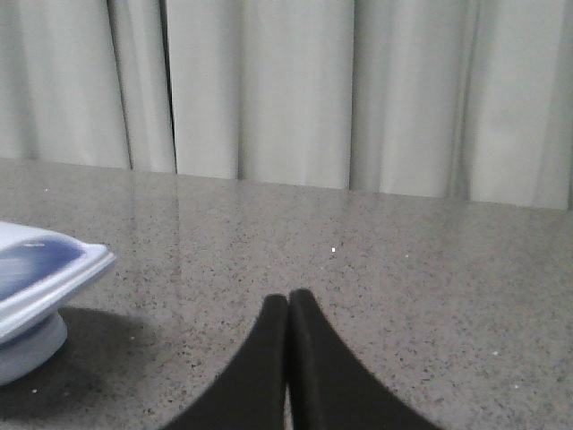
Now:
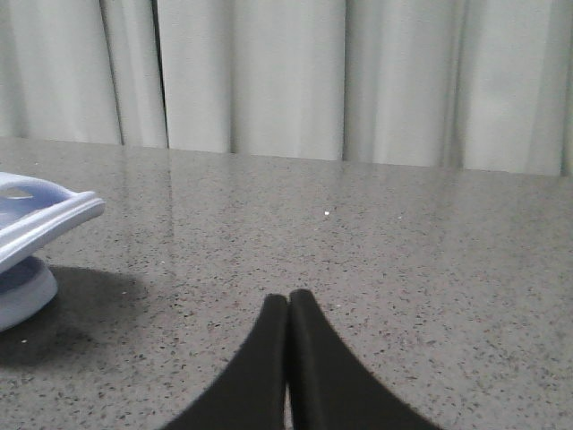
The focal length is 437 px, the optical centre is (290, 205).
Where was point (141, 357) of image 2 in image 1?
[150, 412]
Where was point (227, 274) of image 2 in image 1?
[234, 318]
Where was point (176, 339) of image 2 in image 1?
[184, 392]
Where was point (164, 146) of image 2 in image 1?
[172, 171]
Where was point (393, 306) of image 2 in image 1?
[400, 358]
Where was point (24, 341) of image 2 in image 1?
[35, 391]
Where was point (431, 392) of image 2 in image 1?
out of view
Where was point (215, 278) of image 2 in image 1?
[222, 322]
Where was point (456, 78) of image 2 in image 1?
[463, 111]
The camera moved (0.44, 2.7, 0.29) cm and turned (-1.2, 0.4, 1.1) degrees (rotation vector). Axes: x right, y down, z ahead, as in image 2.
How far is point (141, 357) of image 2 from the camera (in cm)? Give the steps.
In image 1: (150, 412)
Lens distortion: small
Corrected for the turn = (150, 412) rotated by (1.2, -0.4, -1.1) degrees = (152, 404)
Disparity in y = 404 - 357 = 47 px
Pixels from centre = 404 - 205 = 199 px
Depth = (focal length * move down - pixels from centre * move ahead) / disparity = (437 * 2.7 - 199 * 0.29) / 47 = (1179.9 - 57.71) / 47 = 1122.19 / 47 = 23.9 cm
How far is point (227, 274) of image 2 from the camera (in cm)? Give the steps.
In image 1: (234, 318)
Lens distortion: small
Corrected for the turn = (234, 318) rotated by (1.2, -0.4, -1.1) degrees = (233, 309)
Disparity in y = 309 - 274 = 35 px
Pixels from centre = 309 - 205 = 104 px
Depth = (focal length * move down - pixels from centre * move ahead) / disparity = (437 * 2.7 - 104 * 0.29) / 35 = (1179.9 - 30.16) / 35 = 1149.74 / 35 = 32.8 cm
